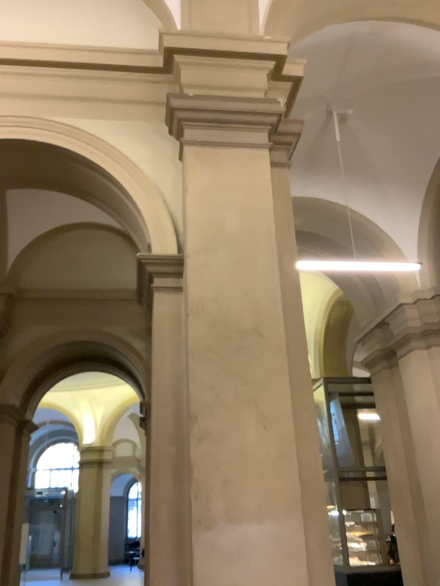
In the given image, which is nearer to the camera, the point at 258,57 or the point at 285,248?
the point at 285,248

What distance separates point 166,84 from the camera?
366 cm

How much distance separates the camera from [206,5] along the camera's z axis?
3.76m

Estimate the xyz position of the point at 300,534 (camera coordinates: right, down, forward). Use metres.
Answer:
(0.38, 1.14, 2.54)

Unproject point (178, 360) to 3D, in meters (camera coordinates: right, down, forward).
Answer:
(-0.22, 0.37, 2.90)

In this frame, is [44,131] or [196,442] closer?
[196,442]

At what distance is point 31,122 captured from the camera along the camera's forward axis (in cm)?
348

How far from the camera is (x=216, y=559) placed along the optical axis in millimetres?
2448

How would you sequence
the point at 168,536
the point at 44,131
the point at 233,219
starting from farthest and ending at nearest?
1. the point at 44,131
2. the point at 233,219
3. the point at 168,536

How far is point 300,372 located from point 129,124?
1976 mm

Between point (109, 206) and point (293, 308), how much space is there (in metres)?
1.48

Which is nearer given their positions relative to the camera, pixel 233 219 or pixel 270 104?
pixel 233 219

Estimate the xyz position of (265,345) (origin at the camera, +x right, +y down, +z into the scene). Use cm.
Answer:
(25, 28, 288)

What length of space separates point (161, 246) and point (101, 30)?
1.83m

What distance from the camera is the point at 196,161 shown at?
3.30 meters

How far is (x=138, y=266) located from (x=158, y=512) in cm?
138

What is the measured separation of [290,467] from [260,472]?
167 millimetres

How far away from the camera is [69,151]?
3441mm

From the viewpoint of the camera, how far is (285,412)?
2.80 meters

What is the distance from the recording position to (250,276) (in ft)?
9.93

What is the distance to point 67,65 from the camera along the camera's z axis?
3.55m

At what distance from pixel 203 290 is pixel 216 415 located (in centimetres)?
69

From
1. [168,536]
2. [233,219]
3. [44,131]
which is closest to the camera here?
[168,536]
